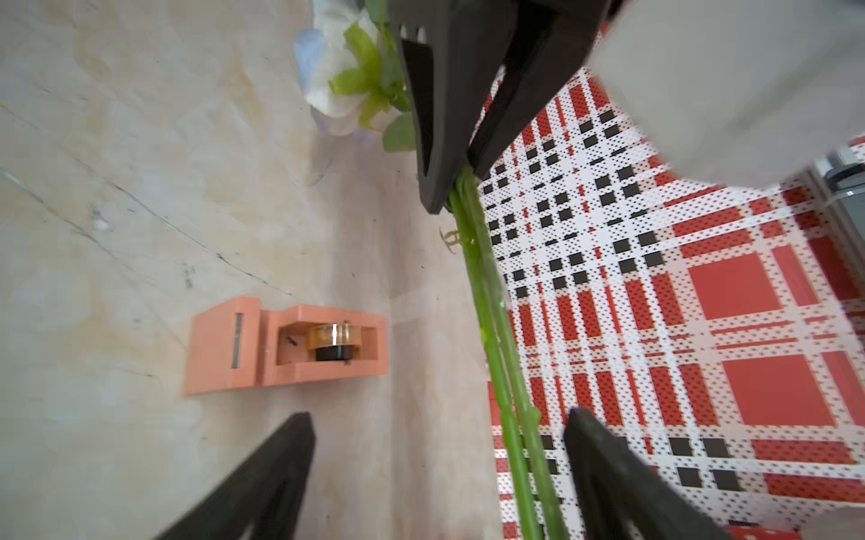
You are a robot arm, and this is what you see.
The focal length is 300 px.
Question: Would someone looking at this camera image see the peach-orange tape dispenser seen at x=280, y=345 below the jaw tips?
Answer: no

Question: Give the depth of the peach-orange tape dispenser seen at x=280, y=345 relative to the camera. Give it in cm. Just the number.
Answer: 20.5

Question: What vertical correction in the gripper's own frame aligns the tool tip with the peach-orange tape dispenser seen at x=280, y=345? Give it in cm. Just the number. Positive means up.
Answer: -4.9

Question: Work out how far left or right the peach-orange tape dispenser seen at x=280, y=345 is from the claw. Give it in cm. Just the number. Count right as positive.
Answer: -10.7

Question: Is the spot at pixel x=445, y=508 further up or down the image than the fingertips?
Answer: down

